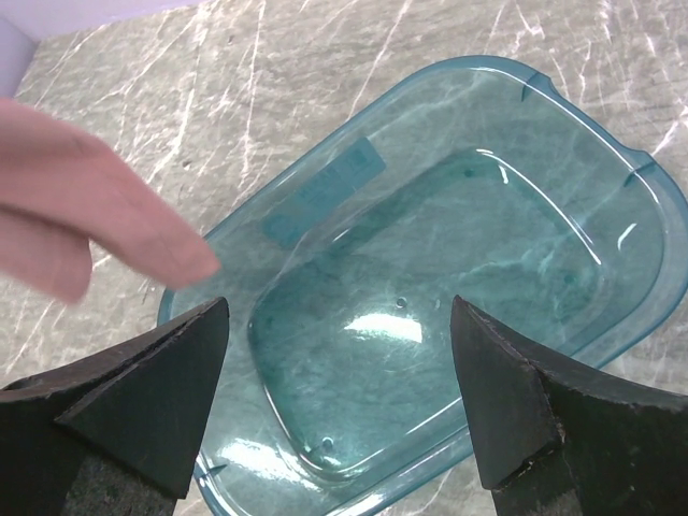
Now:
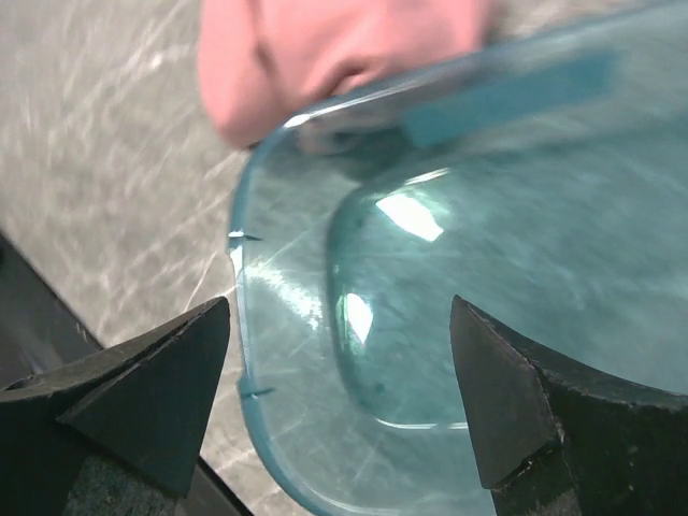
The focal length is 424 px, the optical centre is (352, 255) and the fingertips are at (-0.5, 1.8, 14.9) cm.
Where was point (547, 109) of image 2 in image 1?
[356, 189]
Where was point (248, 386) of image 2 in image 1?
[202, 468]
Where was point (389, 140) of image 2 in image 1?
[262, 249]
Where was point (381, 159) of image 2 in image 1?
[266, 268]
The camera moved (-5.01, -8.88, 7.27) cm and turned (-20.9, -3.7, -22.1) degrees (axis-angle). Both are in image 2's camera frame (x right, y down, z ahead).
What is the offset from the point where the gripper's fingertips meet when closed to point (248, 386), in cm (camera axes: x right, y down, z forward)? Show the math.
Match in image 1: (202, 468)
Lens distortion: small
With the camera's turn undone = (202, 468) rotated by (20.9, 3.7, 22.1) degrees = (209, 241)
Shift in y = 241 - 386 = -145 px
Pixels from centre = 241 - 255 = -14 px
Depth = (focal length * move down - pixels from centre * move ahead) / shift = (424 * (-8.88) - (-14) * 7.27) / (-145) = (-3765.12 - (-101.78)) / (-145) = -3663.34 / (-145) = 25.3 cm
Right of the camera = (x - centre x) * depth / focal length = (248 - 352) * 25.3 / 424 = -6.2 cm
Down from the camera = (y - centre y) * depth / focal length = (386 - 255) * 25.3 / 424 = 7.8 cm
Offset = (right, down, depth) - fingertips = (-6.2, 7.8, 25.3) - (-0.5, 1.8, 14.9) = (-5.7, 6.0, 10.4) cm
Between the fingers? no
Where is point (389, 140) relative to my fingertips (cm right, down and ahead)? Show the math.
Match in image 1: (262, 249)
Lens distortion: small
With the camera's turn undone = (262, 249) rotated by (20.9, 3.7, 22.1) degrees = (324, 59)
Shift in y = 59 - 140 = -81 px
Pixels from centre = 59 - 255 = -196 px
Depth = (focal length * move down - pixels from centre * move ahead) / shift = (424 * (-8.88) - (-196) * 7.27) / (-81) = (-3765.12 - (-1424.92)) / (-81) = -2340.2 / (-81) = 28.9 cm
Right of the camera = (x - centre x) * depth / focal length = (389 - 352) * 28.9 / 424 = 2.5 cm
Down from the camera = (y - centre y) * depth / focal length = (140 - 255) * 28.9 / 424 = -7.8 cm
Offset = (right, down, depth) - fingertips = (2.5, -7.8, 28.9) - (-0.5, 1.8, 14.9) = (3.0, -9.6, 14.0) cm
Between the fingers? no
